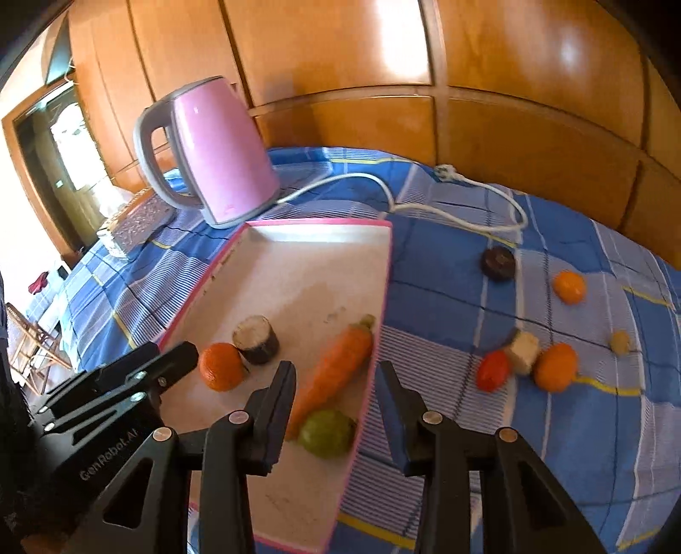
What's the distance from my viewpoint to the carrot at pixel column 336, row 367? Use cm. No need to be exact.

17 centimeters.

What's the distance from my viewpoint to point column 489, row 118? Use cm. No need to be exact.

28 centimeters.

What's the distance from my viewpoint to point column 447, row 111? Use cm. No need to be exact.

30 centimeters.

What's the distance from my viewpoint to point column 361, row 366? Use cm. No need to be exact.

18 centimeters.

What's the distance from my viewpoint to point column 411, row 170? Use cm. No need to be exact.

36 centimeters.

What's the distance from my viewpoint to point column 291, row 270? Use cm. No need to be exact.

28 centimeters.

